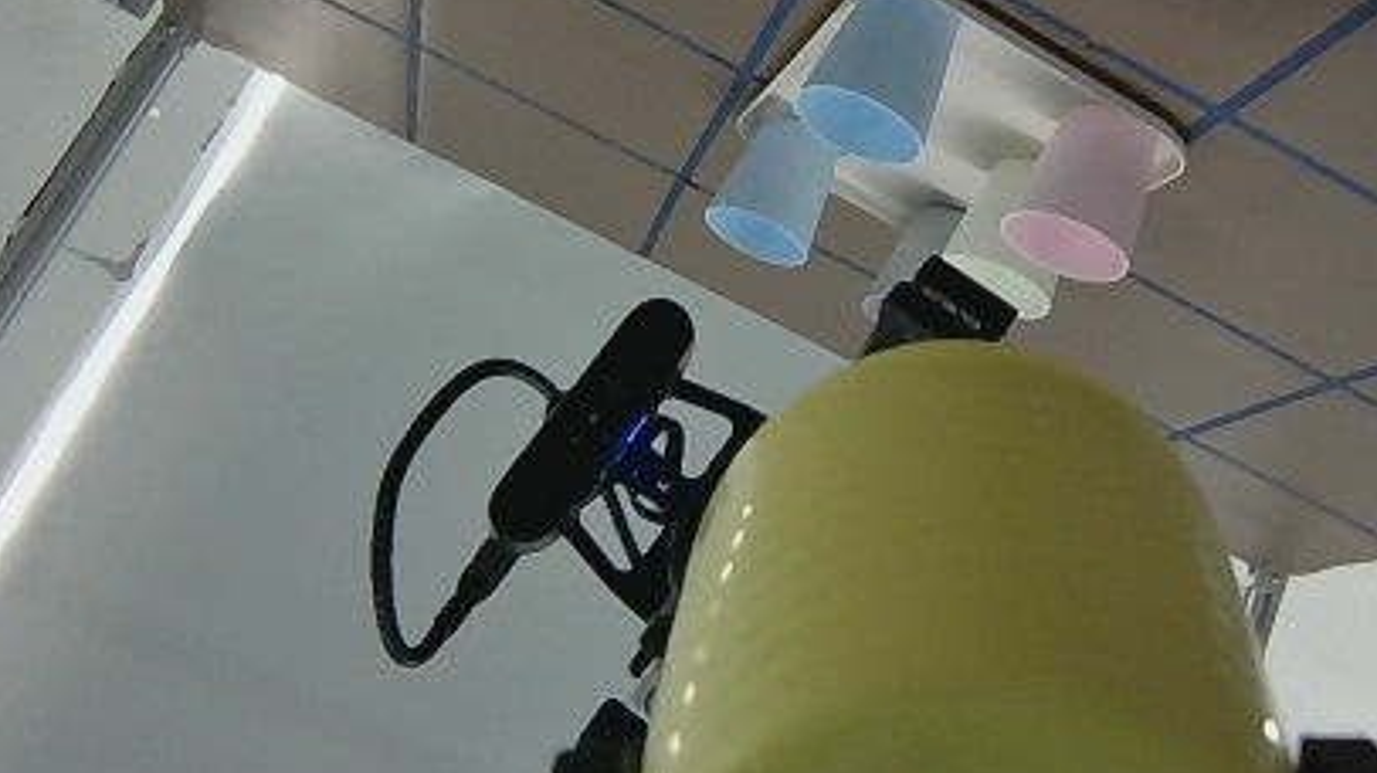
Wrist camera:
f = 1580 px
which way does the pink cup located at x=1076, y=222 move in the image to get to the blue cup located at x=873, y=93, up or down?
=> up
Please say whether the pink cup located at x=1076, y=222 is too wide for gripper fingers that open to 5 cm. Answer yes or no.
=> yes
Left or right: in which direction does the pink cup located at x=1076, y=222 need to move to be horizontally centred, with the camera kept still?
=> left
